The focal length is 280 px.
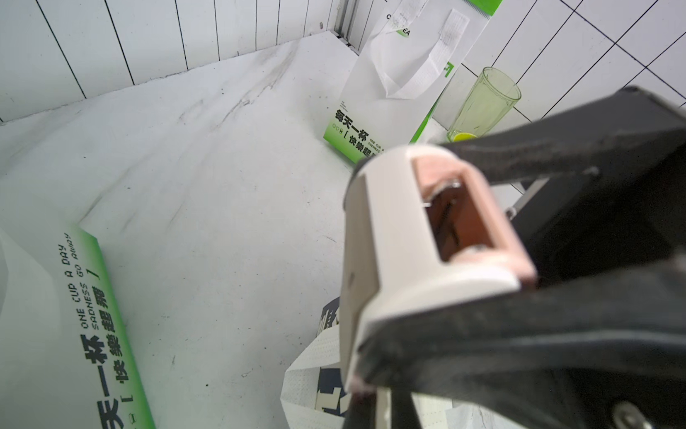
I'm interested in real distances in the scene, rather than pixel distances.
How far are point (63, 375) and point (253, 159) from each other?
27.8 centimetres

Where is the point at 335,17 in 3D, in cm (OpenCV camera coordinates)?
(-1.3, -42.5, 65.5)

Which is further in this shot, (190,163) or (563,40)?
(563,40)

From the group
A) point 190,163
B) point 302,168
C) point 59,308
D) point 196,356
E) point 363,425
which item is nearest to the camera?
point 363,425

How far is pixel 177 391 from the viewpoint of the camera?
0.840ft

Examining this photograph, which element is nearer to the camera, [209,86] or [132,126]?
[132,126]

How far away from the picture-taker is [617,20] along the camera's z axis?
0.393 metres

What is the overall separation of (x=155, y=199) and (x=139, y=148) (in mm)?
72

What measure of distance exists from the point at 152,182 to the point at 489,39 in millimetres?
602

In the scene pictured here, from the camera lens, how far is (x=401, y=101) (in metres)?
0.368

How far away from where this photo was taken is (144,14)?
1.270 feet

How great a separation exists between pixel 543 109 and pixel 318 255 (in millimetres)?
522

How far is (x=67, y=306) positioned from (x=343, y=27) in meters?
0.702

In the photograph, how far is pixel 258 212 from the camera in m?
0.365

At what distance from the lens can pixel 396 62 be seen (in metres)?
0.360

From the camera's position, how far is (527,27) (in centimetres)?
47.2

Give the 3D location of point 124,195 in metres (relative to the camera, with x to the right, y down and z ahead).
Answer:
(-0.229, -0.019, 0.330)

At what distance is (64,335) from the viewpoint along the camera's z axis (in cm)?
19.1

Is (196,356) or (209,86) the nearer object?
(196,356)

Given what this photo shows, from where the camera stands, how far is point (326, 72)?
56.1cm

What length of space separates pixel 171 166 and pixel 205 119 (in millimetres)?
88

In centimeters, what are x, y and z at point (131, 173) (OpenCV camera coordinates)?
(-23.3, -4.3, 34.6)

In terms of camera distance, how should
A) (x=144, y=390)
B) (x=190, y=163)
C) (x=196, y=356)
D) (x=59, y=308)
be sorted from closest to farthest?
(x=59, y=308) → (x=144, y=390) → (x=196, y=356) → (x=190, y=163)
